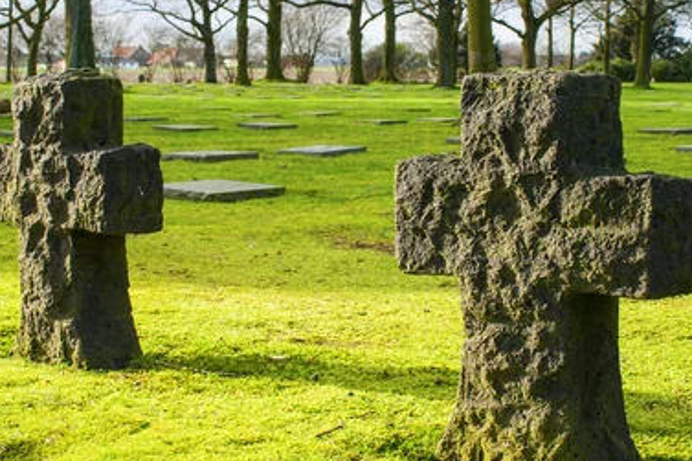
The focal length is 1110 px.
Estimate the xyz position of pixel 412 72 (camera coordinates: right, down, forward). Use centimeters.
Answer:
(397, -947, 6637)

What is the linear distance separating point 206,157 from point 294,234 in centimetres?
469

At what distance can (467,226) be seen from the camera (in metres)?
3.41

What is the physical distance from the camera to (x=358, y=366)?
453 cm

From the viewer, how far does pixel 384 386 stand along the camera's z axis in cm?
423

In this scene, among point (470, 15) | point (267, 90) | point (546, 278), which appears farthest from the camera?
point (267, 90)

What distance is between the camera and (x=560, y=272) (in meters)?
3.21

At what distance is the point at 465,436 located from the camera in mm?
3431

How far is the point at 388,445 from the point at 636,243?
42.2 inches

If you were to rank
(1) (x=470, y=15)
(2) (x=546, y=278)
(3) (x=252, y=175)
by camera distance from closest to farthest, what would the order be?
(2) (x=546, y=278), (3) (x=252, y=175), (1) (x=470, y=15)

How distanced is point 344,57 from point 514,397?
68.3 metres

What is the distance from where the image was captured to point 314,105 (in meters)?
26.6

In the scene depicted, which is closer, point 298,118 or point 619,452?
point 619,452

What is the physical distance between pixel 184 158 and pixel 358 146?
8.37 feet

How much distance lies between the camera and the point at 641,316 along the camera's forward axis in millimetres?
5370

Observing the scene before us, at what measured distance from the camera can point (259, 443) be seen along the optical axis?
361 centimetres

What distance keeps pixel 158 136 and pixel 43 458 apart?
42.2ft

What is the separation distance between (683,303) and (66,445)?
10.9ft

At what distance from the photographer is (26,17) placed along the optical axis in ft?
169

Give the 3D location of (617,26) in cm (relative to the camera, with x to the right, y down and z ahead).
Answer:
(1427, -1070, 5795)

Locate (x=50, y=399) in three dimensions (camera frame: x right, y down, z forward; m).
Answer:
(-1.08, 0.62, 4.11)

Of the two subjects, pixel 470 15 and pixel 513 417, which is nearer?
pixel 513 417

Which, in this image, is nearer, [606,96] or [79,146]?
[606,96]
